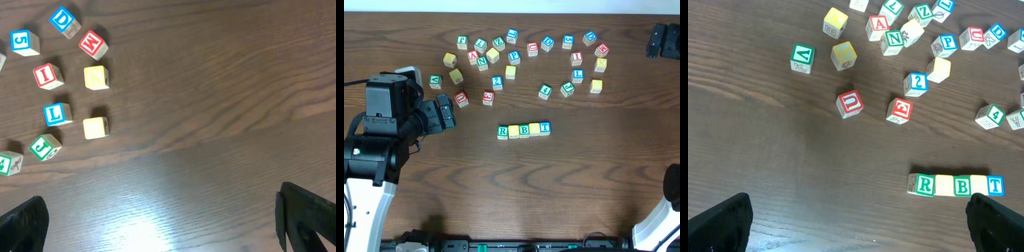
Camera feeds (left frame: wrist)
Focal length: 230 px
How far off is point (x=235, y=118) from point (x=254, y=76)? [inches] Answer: 2.9 inches
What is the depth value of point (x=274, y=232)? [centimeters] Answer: 38.0 centimeters
